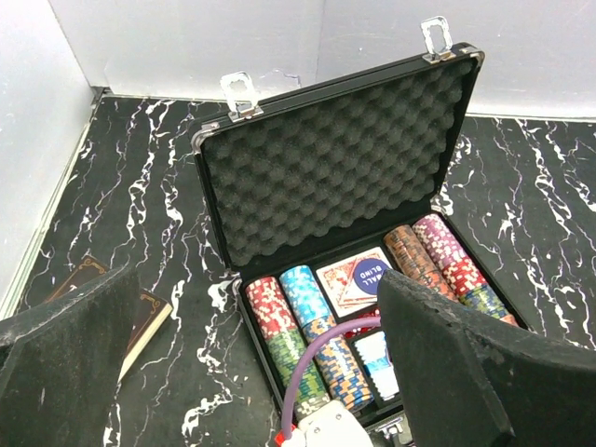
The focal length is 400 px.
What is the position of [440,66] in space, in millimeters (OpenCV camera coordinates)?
(137, -152, 404)

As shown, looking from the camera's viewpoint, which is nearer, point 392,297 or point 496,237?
point 392,297

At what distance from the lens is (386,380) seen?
440mm

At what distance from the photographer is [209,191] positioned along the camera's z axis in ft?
1.244

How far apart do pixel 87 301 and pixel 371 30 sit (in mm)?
609

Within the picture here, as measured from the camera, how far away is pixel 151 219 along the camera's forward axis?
0.557 metres

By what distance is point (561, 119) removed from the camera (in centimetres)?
70.3

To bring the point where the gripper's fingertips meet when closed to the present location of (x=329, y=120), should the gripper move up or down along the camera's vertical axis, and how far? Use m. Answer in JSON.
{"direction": "up", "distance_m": 0.117}

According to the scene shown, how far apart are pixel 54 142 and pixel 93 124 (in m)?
0.074

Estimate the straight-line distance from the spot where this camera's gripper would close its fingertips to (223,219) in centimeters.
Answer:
28.3

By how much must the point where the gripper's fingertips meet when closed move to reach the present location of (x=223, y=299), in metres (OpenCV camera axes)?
(-0.080, 0.077, 0.355)

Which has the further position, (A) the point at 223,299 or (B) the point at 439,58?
(A) the point at 223,299

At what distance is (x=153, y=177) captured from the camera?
59.6 cm

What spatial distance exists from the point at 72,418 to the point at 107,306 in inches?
1.25

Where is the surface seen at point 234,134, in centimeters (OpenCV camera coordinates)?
(-5.7, -7.8, 35.2)

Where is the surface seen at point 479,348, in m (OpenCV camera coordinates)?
(0.036, 0.025, 0.084)

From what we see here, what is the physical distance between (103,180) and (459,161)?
1.791 ft

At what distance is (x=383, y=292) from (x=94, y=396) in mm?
97

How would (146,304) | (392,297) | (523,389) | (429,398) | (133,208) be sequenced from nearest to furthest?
(523,389) → (429,398) → (392,297) → (146,304) → (133,208)

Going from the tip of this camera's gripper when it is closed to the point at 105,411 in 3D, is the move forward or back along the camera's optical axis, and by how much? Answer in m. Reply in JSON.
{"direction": "back", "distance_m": 0.035}

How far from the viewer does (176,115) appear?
26.18 inches

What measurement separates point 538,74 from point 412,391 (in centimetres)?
69.6

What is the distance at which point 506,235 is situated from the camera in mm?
579

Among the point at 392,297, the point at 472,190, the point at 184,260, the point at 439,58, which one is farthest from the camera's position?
the point at 472,190

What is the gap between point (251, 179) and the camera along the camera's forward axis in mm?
402

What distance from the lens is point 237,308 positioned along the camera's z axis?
49.9 cm

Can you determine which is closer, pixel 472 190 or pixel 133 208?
pixel 133 208
